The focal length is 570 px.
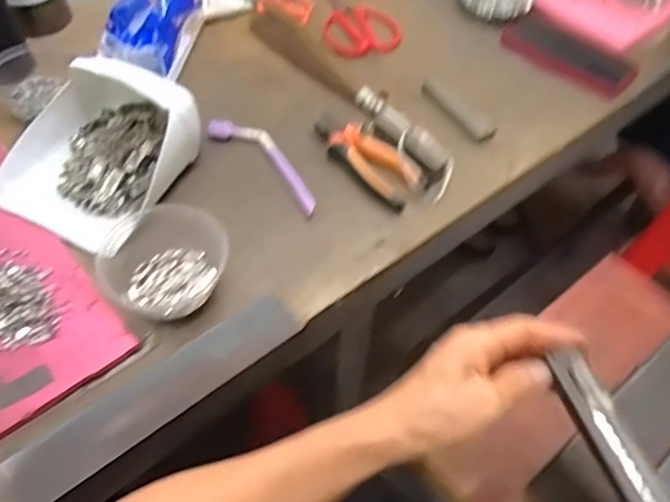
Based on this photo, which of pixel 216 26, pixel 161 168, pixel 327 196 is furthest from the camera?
pixel 216 26

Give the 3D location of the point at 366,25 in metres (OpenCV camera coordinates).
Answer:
(0.041, -0.296, 0.747)

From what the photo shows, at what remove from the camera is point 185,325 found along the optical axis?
496 millimetres

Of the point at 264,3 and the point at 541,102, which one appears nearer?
the point at 541,102

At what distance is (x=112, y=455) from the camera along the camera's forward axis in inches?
16.65

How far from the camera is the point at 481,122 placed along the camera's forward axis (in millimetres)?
656

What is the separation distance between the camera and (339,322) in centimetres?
54.9

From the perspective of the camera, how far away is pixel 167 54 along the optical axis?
0.667 m

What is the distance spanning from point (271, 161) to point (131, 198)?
0.149m

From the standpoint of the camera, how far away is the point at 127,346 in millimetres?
470

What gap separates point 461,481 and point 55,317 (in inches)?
14.38

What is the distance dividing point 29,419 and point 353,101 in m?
0.463

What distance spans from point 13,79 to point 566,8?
0.718m

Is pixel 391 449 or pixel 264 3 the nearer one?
pixel 391 449

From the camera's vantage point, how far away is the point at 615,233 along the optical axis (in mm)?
1317

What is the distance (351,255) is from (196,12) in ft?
1.287

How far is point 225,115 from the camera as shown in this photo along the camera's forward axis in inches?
25.45

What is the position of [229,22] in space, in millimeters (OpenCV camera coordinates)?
(-140, -303, 753)

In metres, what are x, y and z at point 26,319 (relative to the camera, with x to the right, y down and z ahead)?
(-0.259, 0.058, 0.475)

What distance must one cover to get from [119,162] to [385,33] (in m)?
0.381

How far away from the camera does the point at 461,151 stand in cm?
62.5

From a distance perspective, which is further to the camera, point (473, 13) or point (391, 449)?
point (473, 13)

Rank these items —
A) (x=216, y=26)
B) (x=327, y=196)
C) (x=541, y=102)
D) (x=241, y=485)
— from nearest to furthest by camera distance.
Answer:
(x=241, y=485) < (x=327, y=196) < (x=541, y=102) < (x=216, y=26)
